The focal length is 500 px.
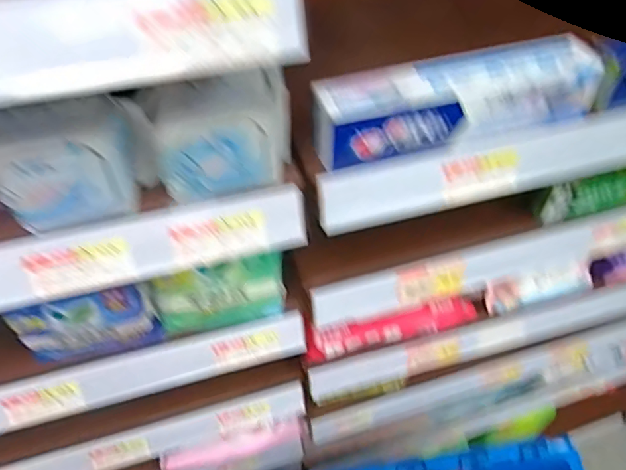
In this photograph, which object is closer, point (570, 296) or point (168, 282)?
point (168, 282)

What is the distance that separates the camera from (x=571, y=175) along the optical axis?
1.395ft

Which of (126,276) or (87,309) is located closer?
(126,276)

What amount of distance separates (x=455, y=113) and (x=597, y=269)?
463 mm

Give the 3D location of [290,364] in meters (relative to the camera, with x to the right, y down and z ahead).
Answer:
(-0.027, 0.159, 0.614)

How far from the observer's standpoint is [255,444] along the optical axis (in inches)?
29.26

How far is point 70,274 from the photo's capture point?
1.088 feet

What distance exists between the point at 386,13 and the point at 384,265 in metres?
0.33

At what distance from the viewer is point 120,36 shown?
0.725ft

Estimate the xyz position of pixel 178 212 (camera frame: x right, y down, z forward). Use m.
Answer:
(-0.091, -0.015, 0.335)

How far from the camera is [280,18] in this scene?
0.797 feet

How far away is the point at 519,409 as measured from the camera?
1116mm

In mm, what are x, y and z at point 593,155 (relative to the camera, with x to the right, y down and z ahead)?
(236, -67, 420)

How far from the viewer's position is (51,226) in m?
0.32

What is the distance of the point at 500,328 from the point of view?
67.1 cm

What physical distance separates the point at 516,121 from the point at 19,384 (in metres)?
0.47

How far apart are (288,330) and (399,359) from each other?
8.29 inches

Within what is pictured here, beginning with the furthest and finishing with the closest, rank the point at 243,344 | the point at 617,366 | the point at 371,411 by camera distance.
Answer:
the point at 617,366, the point at 371,411, the point at 243,344

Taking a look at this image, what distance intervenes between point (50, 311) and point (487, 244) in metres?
0.41

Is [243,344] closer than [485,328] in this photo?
Yes

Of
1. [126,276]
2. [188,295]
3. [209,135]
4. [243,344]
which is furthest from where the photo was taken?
[243,344]

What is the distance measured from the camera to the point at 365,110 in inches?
13.20

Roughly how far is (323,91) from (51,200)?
18.7cm
